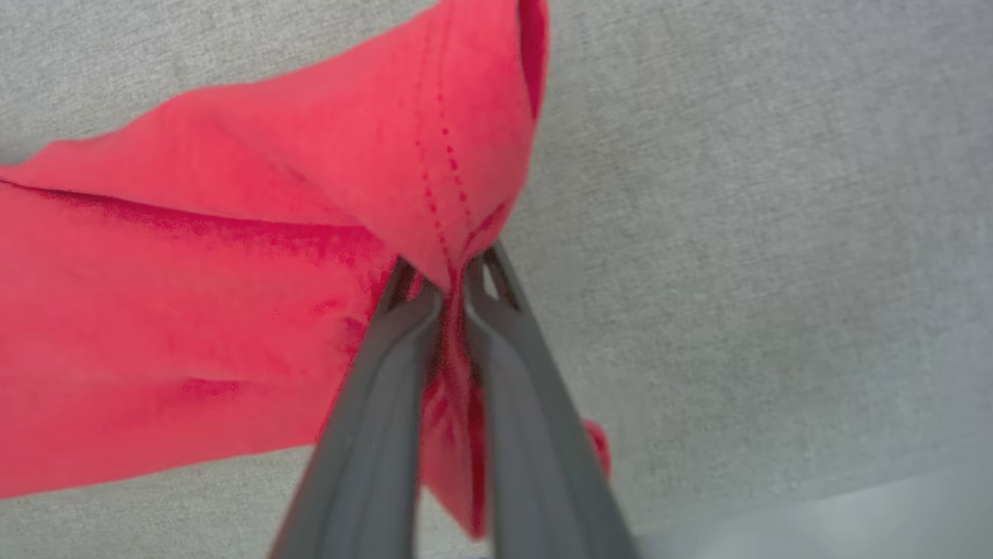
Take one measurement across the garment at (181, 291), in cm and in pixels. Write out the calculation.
True size ≈ 12.6 cm
Edge pixels: (128, 124), (233, 454)
Size in the image = sqrt((233 - 128)^2 + (454 - 124)^2) = 346 px
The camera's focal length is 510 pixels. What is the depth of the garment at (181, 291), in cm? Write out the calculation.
Depth = focal length * true size / size in the image = 510 * 12.6 / 346 = 18.6 cm
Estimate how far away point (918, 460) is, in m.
0.161
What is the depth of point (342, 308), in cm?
16.6
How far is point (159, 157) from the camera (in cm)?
16.9
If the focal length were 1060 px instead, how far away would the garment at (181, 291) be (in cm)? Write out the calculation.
Depth = focal length * true size / size in the image = 1060 * 12.6 / 346 = 38.6 cm
